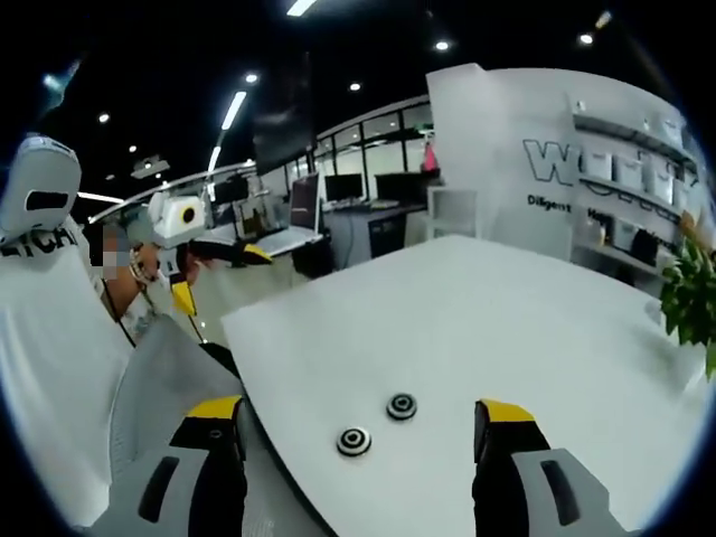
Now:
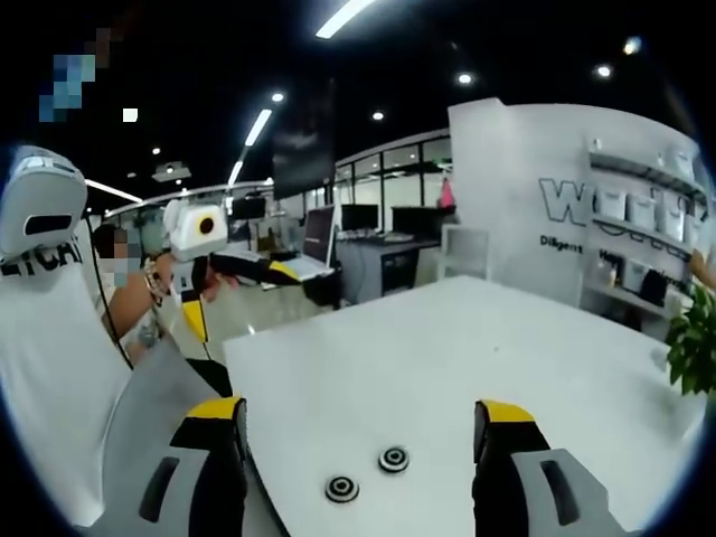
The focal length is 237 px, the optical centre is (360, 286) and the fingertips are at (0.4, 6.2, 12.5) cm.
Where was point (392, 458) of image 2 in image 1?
[399, 404]
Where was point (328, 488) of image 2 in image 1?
[339, 441]
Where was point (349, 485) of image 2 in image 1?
[360, 437]
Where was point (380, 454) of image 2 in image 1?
[388, 402]
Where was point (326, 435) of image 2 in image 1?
[331, 390]
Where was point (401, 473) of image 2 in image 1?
[409, 420]
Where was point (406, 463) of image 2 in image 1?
[414, 410]
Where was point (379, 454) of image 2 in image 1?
[387, 402]
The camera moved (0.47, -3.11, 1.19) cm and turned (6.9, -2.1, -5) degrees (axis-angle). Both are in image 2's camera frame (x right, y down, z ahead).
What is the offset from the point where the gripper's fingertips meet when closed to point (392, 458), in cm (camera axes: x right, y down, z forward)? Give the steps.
Same point in image 1: (399, 404)
Lens distortion: too large to triangulate
Depth by eye ~ 26.0 cm
Right of the camera ~ 4.3 cm
Down from the camera ~ 23.4 cm
From the fingertips = (right, down, depth) - fingertips = (4.3, 23.4, 26.0) - (0.4, 6.2, 12.5) = (3.9, 17.2, 13.5) cm
Between the fingers? no
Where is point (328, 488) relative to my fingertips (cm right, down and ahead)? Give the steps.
Same point in image 1: (339, 441)
Lens distortion: too large to triangulate
Depth by eye ~ 21.4 cm
Right of the camera ~ -4.0 cm
Down from the camera ~ 25.2 cm
From the fingertips = (right, down, depth) - fingertips = (-4.0, 25.2, 21.4) - (0.4, 6.2, 12.5) = (-4.4, 19.0, 8.9) cm
Between the fingers? no
